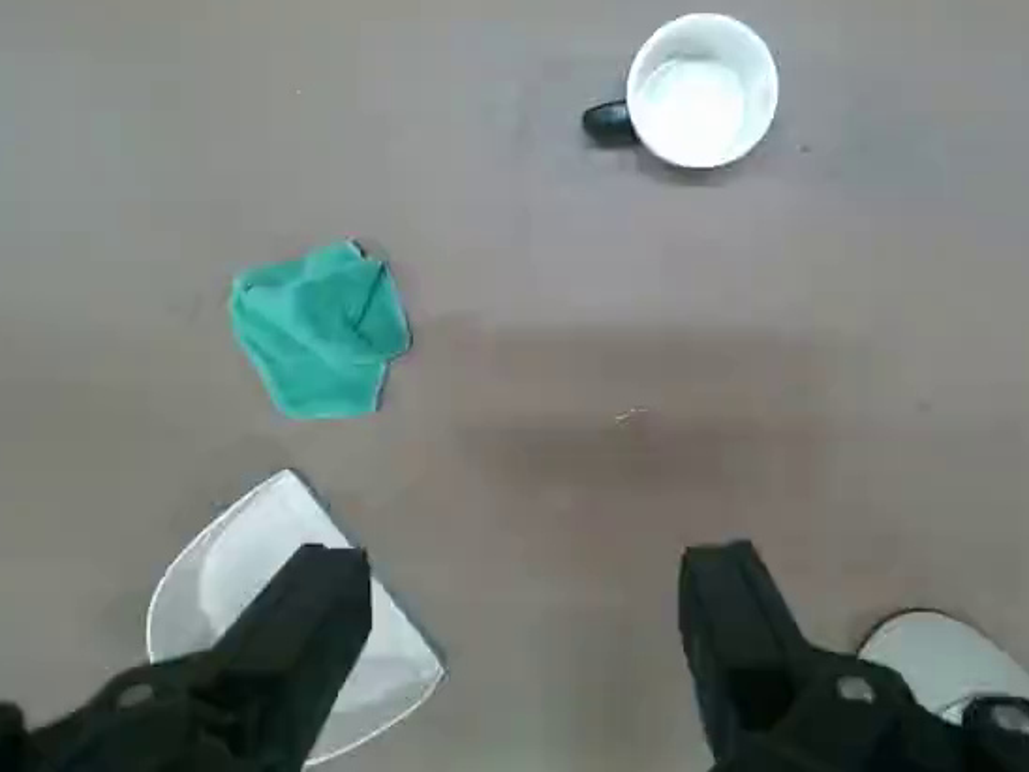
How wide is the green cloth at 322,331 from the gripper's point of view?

128 millimetres

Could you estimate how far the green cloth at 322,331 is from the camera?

547 millimetres

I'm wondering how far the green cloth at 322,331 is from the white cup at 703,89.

335 millimetres

